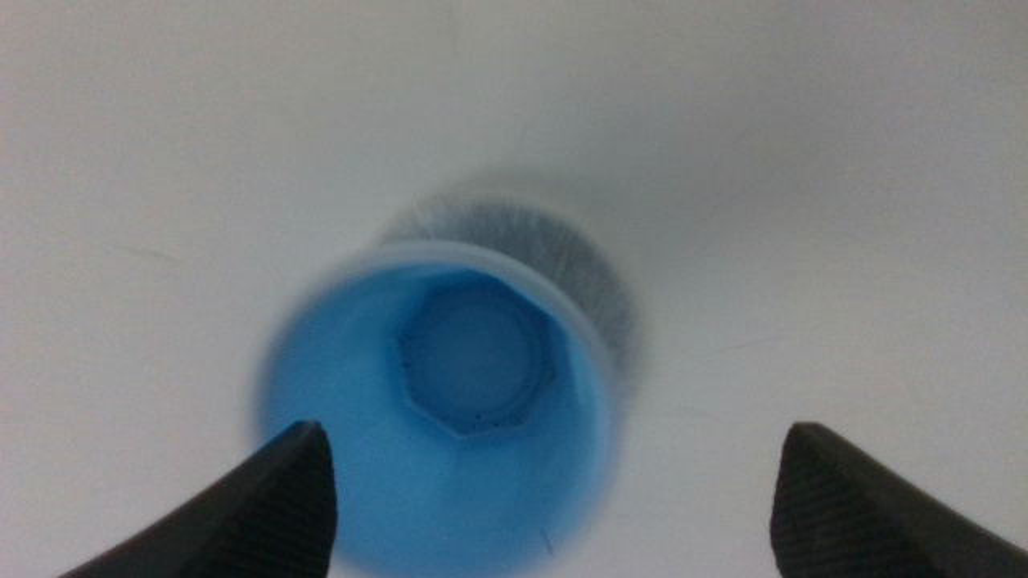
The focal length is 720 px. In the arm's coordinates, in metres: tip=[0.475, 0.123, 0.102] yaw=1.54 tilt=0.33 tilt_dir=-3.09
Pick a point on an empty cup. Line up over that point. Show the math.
Empty cup: pixel (474, 386)
Where the gripper would land: (543, 395)
Error right in the image ≈ -0.019 m
Error up in the image ≈ 0.002 m
Image right, in the arm's axes = (cos(yaw), sin(yaw)) = (cos(1.54), sin(1.54)) = (0.031, 1.000)
Image up, in the arm's axes = (-sin(yaw), cos(yaw)) = (-1.000, 0.031)
Move = error right × image right + error up × image up = -0.019 × (0.031, 1.000) + 0.002 × (-1.000, 0.031) = (-0.003, -0.019) m
Target = tip + move = (0.475, 0.123) + (-0.003, -0.019) = (0.472, 0.104) m
Length of the move = √((-0.003)² + (-0.019)²) = 0.019 m
Lined up before moving (within 0.02 m)? 0.019 < 0.02, so yes
